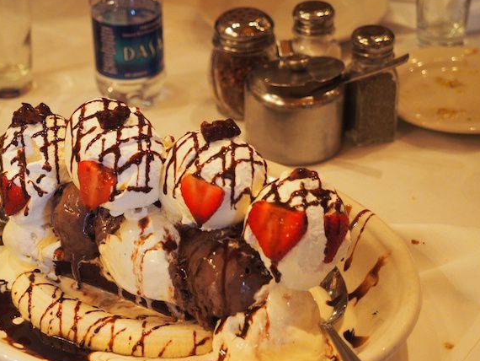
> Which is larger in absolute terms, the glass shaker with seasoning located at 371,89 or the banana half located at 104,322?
the banana half
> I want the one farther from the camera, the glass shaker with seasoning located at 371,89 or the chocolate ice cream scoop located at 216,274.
the glass shaker with seasoning
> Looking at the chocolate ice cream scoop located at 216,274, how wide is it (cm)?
6.7 centimetres
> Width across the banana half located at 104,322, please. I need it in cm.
2.8 centimetres
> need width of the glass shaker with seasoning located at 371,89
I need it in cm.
4.5 centimetres
